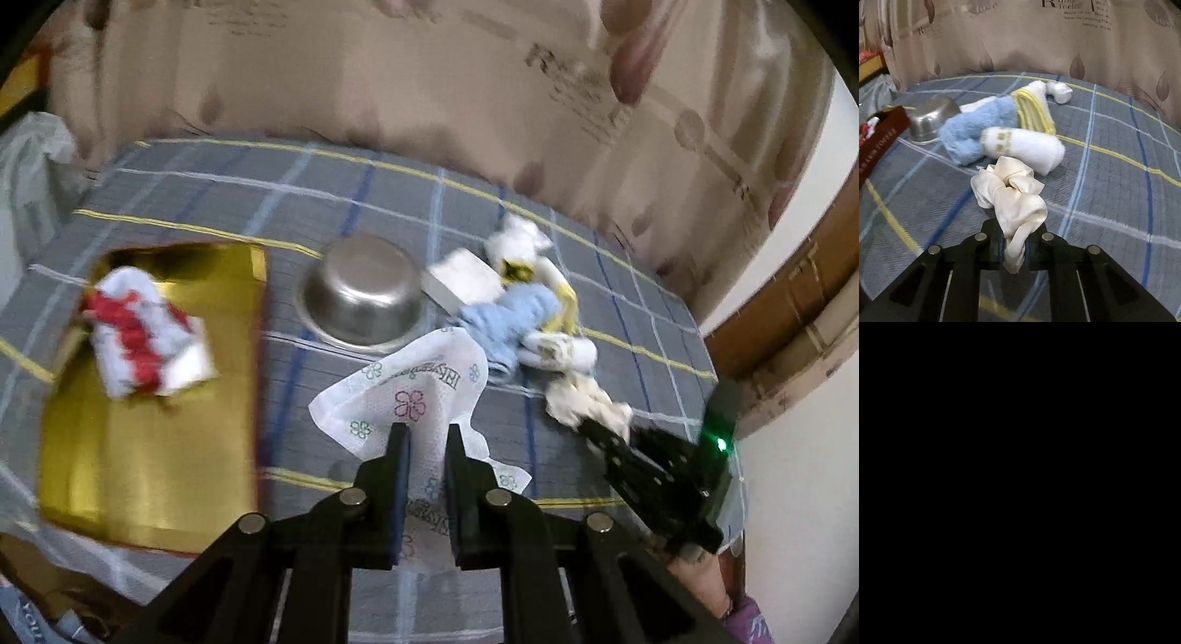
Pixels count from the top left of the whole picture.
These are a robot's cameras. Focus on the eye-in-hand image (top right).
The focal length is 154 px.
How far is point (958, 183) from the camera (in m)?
0.167
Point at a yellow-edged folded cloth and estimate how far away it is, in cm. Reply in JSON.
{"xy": [1035, 111], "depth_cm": 16.3}
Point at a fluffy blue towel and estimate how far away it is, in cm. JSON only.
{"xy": [980, 124], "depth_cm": 17.2}
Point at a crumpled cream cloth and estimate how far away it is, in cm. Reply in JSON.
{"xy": [1012, 193], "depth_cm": 10.0}
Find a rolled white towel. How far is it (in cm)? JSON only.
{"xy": [1028, 146], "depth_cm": 14.1}
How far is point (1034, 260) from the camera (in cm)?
6.5
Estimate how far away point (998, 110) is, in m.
0.168
